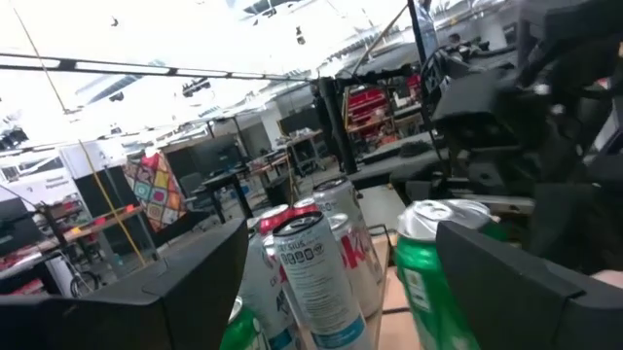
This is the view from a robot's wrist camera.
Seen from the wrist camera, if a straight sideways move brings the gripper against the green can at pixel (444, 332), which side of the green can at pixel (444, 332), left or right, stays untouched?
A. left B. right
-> B
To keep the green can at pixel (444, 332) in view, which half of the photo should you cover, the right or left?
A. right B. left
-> B
